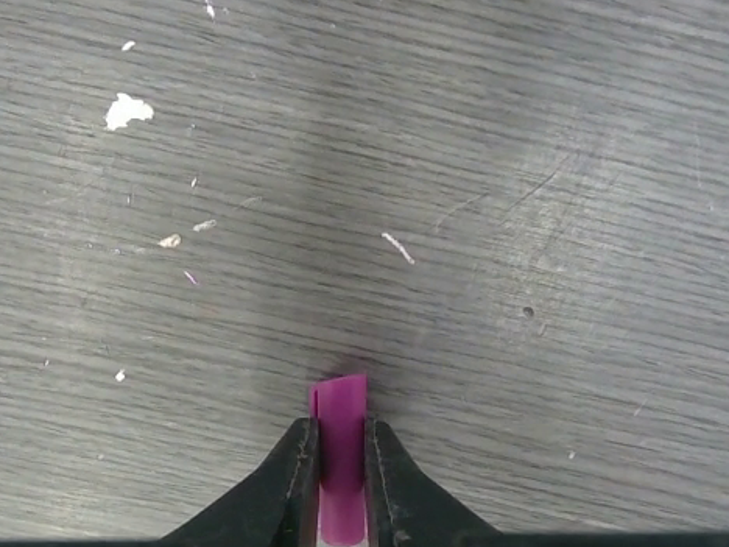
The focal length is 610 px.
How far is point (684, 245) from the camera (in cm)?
13.3
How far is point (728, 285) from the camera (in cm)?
13.7
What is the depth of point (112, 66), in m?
0.125
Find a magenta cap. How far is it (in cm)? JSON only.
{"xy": [341, 404], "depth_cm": 14.2}
